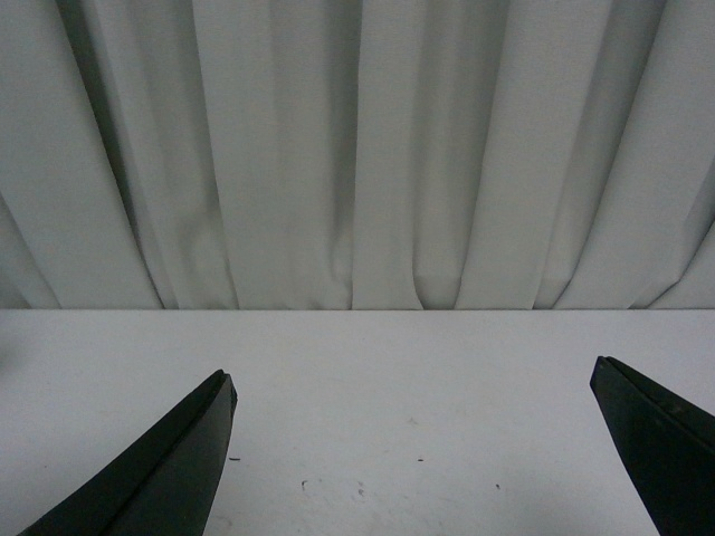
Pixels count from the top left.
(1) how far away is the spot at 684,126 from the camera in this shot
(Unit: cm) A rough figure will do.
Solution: 40 centimetres.
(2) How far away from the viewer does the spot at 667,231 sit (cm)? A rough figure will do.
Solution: 47 centimetres.
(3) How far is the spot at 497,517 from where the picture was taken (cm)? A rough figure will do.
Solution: 33 centimetres.
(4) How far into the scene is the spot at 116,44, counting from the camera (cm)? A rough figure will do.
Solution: 37 centimetres.
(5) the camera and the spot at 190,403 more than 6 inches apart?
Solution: No.
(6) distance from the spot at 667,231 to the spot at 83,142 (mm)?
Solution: 601 millimetres.
